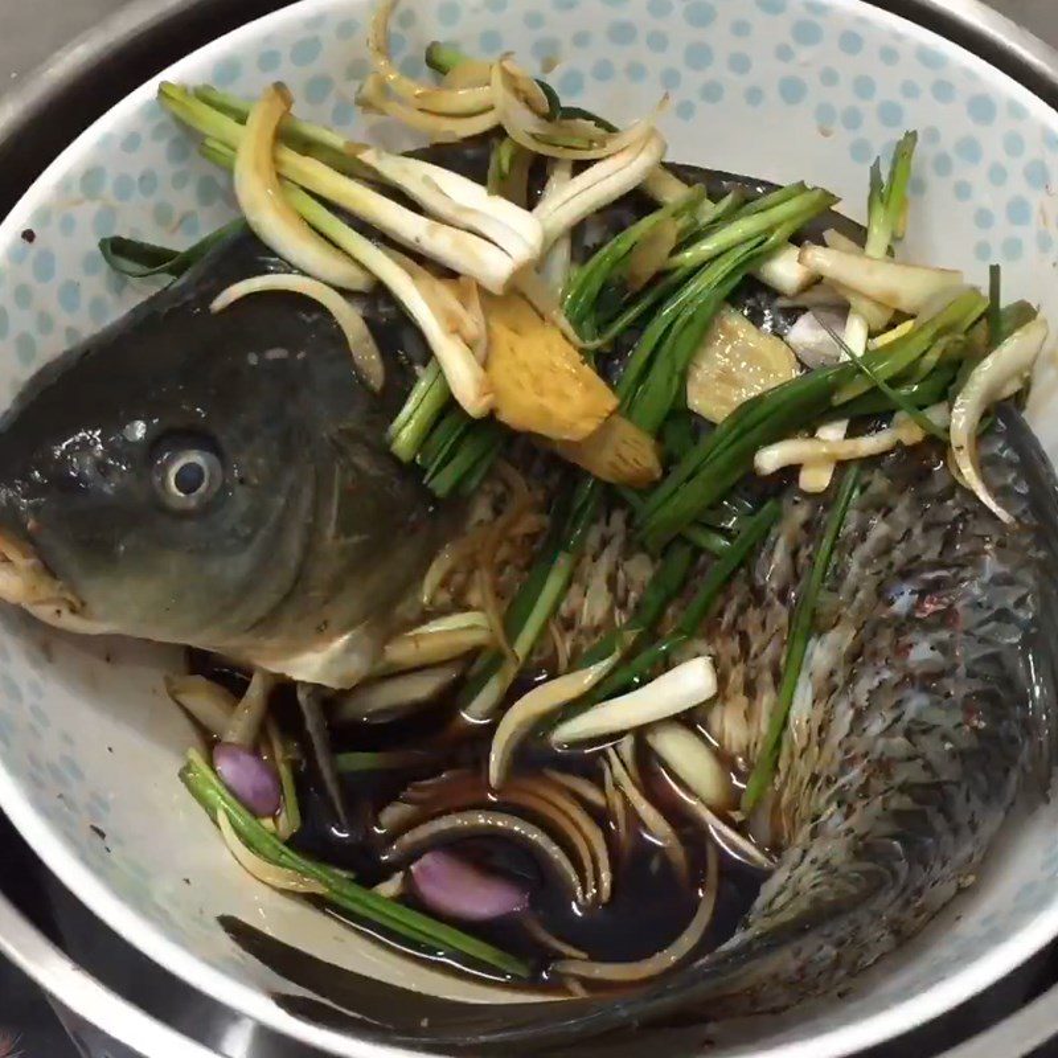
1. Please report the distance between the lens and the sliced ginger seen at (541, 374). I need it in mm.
about 470 mm
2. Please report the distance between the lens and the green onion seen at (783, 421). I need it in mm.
about 486 mm
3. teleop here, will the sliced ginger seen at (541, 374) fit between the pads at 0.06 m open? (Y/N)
Y
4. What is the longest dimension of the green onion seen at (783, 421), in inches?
about 4.0 in
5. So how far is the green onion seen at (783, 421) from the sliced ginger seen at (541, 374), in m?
about 0.063 m
